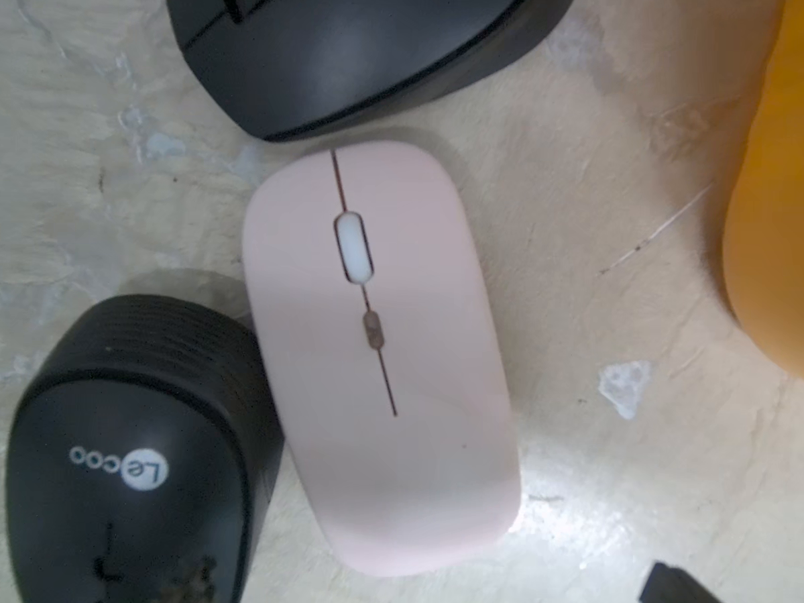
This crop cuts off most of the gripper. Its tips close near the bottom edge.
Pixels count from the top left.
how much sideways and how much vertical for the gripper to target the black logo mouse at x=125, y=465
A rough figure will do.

The offset is 7 cm left and 2 cm up.

